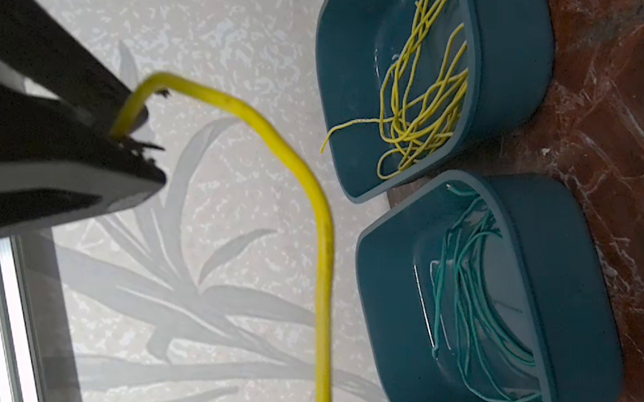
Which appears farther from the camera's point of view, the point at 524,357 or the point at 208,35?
the point at 208,35

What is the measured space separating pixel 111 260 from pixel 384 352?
29.0cm

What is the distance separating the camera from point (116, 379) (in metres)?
0.470

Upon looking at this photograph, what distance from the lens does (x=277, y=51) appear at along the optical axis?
0.593 m

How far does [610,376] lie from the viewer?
0.799 ft

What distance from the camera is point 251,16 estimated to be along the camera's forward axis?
0.596m

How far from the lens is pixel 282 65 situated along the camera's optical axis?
59.0cm

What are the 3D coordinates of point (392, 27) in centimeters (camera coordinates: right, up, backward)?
(6.5, 14.3, -45.8)

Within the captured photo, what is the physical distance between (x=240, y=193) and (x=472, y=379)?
0.304 metres

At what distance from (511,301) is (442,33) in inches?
7.76

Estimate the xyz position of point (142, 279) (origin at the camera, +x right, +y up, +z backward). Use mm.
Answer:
(-184, -79, -499)

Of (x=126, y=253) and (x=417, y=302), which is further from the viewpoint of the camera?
(x=126, y=253)

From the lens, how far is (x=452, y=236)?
0.404 meters

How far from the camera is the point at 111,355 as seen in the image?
0.474 m

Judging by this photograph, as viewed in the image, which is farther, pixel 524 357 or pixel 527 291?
pixel 524 357

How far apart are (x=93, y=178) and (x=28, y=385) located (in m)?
0.420

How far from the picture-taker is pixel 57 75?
0.325 ft
